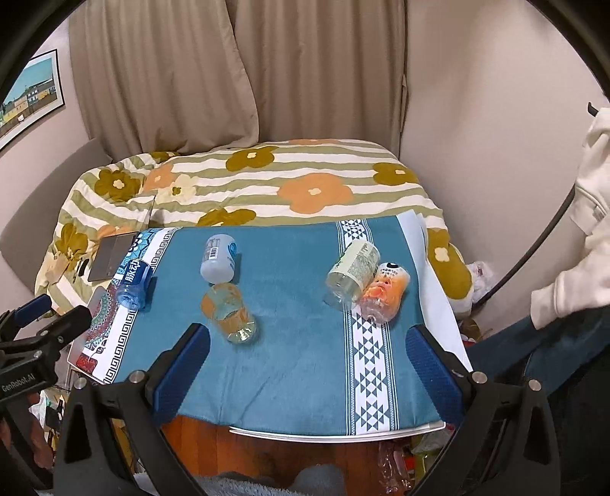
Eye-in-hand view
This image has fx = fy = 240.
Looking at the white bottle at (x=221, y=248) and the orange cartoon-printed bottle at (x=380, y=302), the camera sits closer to the orange cartoon-printed bottle.
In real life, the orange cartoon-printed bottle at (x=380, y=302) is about 0.094 meters long.
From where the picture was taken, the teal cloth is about 0.298 meters away.
